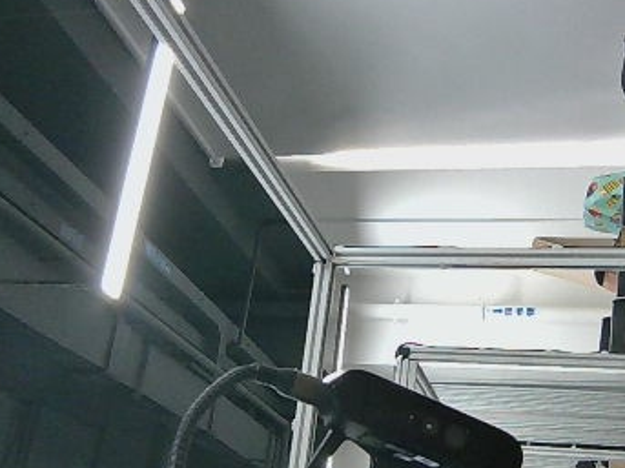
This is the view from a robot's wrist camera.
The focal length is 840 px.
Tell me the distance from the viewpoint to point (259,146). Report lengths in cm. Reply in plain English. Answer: About 119.6 cm.
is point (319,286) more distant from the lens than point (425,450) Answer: yep
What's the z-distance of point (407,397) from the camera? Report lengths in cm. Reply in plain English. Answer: Around 33.9 cm.
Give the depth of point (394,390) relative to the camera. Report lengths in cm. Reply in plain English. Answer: 33.9 cm.
